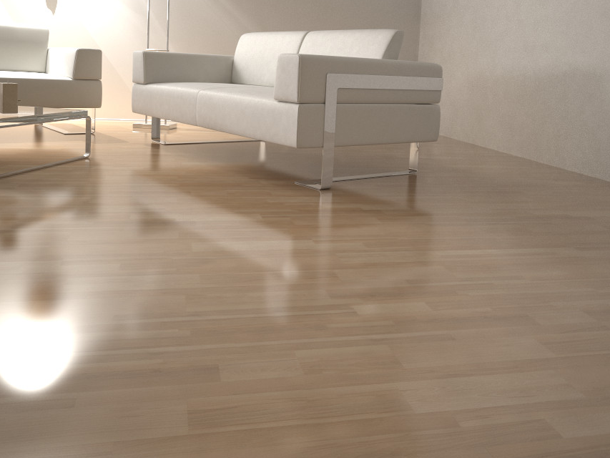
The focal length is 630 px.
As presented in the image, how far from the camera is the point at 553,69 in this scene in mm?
3682

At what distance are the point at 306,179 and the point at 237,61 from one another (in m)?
1.46

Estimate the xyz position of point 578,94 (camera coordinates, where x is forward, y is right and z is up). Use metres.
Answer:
(3.46, 1.57, 0.76)

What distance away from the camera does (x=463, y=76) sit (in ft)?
15.8

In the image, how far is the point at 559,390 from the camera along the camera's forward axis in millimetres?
1109

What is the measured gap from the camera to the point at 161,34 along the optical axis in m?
5.19

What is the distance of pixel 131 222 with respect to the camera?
2.06 m

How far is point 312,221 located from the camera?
7.12 ft

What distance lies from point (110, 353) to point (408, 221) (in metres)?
1.29

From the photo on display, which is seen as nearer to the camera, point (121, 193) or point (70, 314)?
point (70, 314)

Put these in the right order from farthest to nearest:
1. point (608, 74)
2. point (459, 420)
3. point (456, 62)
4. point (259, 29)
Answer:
1. point (259, 29)
2. point (456, 62)
3. point (608, 74)
4. point (459, 420)

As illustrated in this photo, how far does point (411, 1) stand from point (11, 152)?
12.4ft

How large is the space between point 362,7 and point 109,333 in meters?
4.84

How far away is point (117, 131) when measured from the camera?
177 inches

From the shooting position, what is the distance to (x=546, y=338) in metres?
1.31

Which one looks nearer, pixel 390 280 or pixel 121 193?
pixel 390 280

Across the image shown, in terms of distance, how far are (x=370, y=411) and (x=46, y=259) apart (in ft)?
3.35

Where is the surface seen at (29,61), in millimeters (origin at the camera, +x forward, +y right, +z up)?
(4374, -1955, 1178)

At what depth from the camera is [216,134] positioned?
461cm

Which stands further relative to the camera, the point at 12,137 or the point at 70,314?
the point at 12,137

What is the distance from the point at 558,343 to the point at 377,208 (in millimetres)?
1182

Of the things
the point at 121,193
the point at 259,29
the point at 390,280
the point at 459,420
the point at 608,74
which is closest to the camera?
the point at 459,420

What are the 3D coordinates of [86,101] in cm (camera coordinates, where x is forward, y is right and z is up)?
(409, -144, 83)
